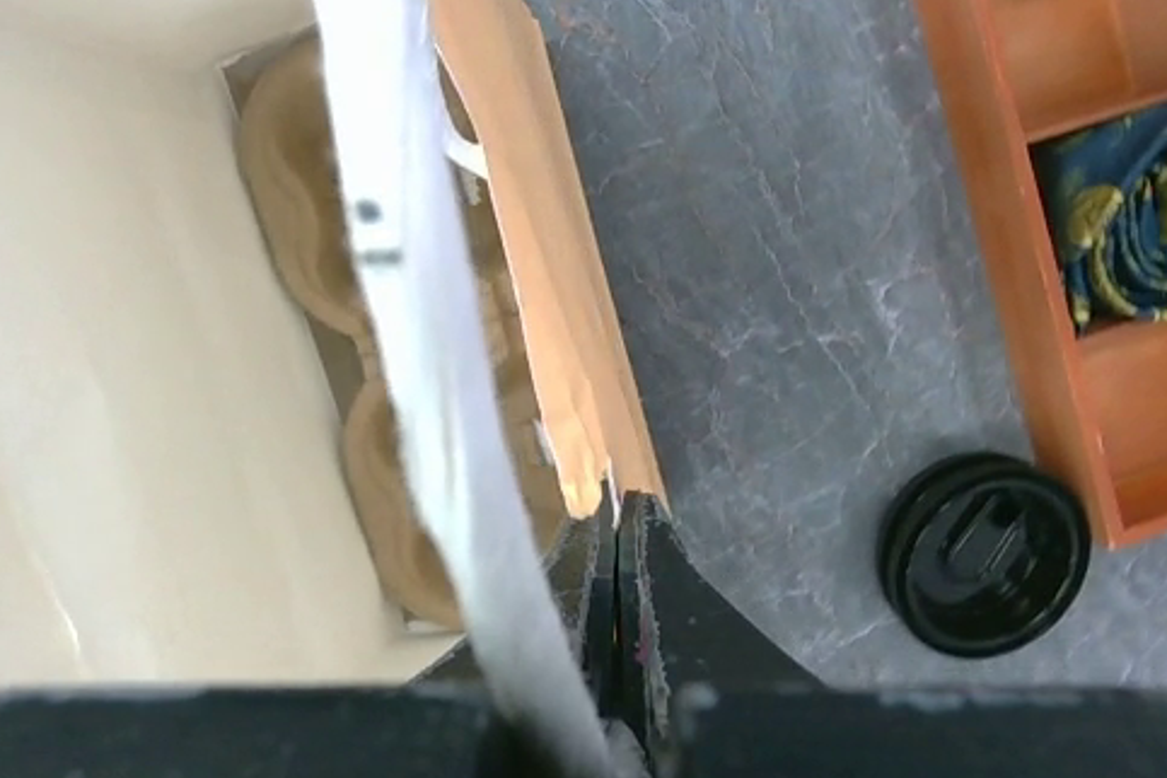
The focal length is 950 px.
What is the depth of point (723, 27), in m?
0.396
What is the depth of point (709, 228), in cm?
40.5
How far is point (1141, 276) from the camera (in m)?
0.371
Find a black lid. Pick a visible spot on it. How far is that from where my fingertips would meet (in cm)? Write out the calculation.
Where the fingertips would meet: at (621, 513), depth ≈ 14.9 cm
Black lid: at (984, 537), depth ≈ 41.3 cm
Forward = object depth - fingertip depth = 41.3 - 14.9 = 26.4 cm
Right of the fingertips ≈ 15.6 cm
Down from the fingertips ≈ 4.8 cm
Distance = sqrt(forward^2 + right^2 + down^2) = sqrt(26.4^2 + 15.6^2 + 4.8^2) = 31.0 cm
